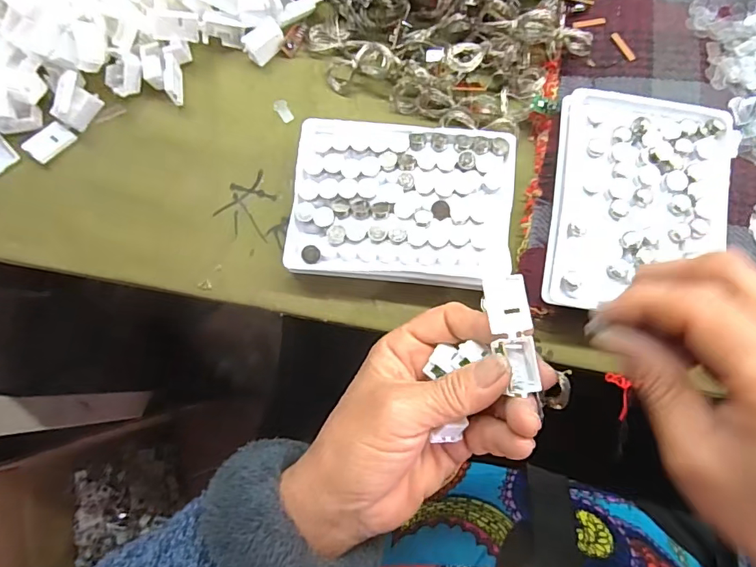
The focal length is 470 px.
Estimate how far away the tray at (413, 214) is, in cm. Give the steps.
Endpoints: (291, 204), (512, 204)
Real size ≈ 13.4 cm
Apparent size = 512 - 291 = 221 px
Distance from the camera = focal length · real size / apparent size = 470 · 13.4 / 221 = 28.5 cm
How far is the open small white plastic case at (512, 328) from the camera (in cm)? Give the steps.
Endpoints: (499, 275), (525, 396)
Real size ≈ 5.9 cm
Apparent size = √((525 - 499)² + (396 - 275)²) = 124 px
Distance from the camera = focal length · real size / apparent size = 470 · 5.9 / 124 = 22.4 cm
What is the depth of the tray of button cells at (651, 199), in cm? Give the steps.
Endpoints: (590, 88), (590, 310)
Real size ≈ 12.8 cm
Apparent size = 310 - 88 = 222 px
Distance from the camera = focal length · real size / apparent size = 470 · 12.8 / 222 = 27.1 cm
